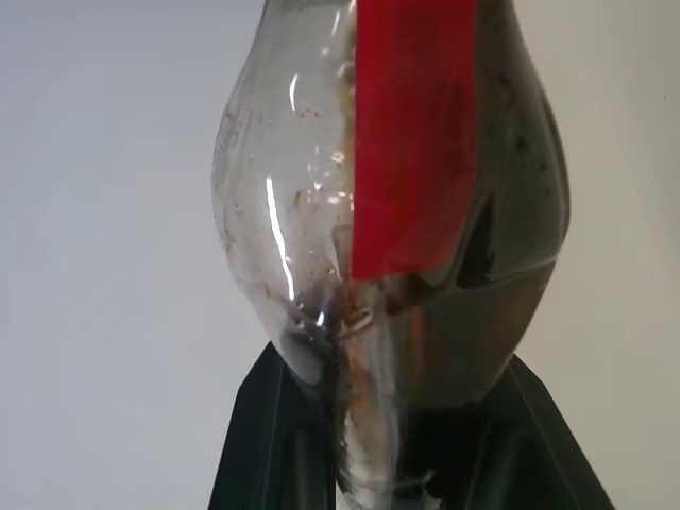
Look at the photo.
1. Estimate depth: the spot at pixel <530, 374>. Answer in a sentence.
The camera is separated from the spot at pixel <530, 374> by 73 millimetres.
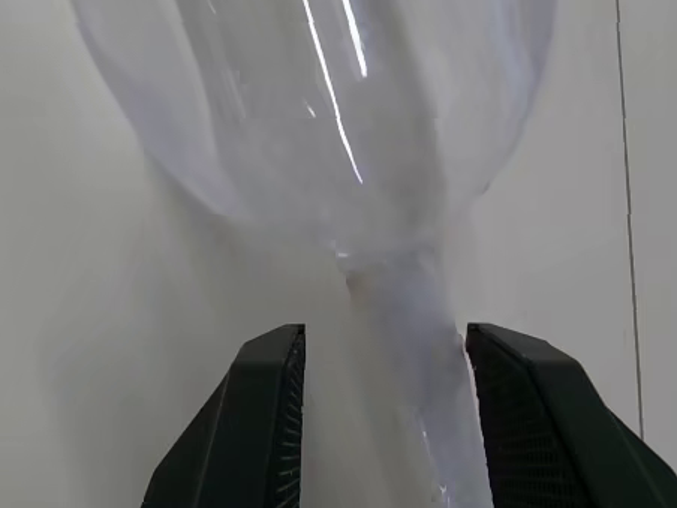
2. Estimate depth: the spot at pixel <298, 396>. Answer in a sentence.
The camera is separated from the spot at pixel <298, 396> by 91 millimetres.
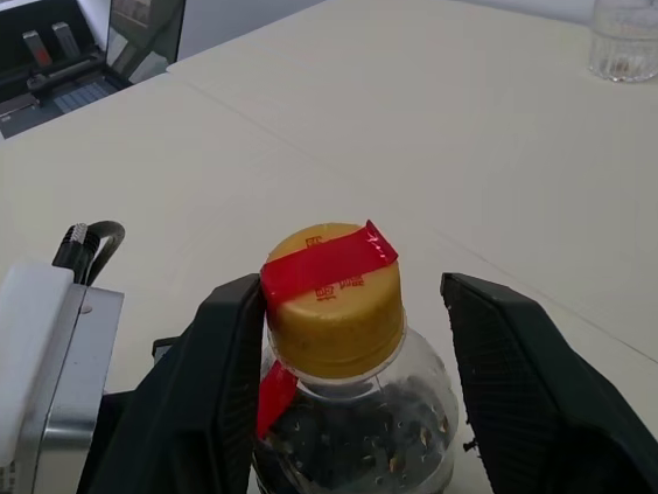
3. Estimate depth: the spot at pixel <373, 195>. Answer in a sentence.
The camera is separated from the spot at pixel <373, 195> by 375 millimetres.
